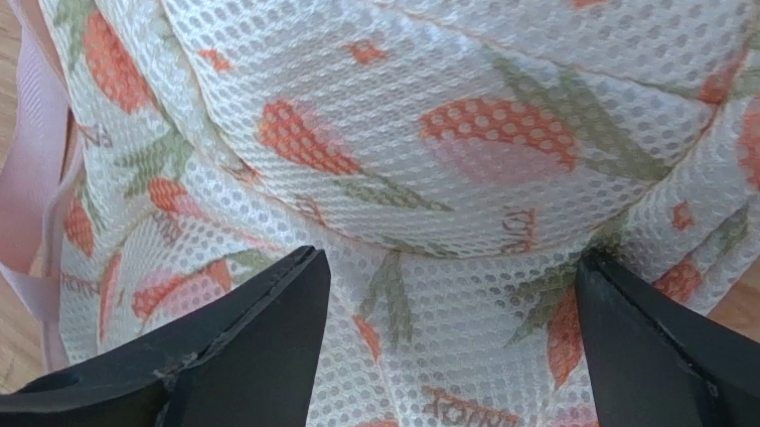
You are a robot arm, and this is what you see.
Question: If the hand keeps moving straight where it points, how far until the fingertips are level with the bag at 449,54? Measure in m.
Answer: 0.012 m

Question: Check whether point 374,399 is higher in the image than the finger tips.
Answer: no

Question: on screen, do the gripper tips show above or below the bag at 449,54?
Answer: below

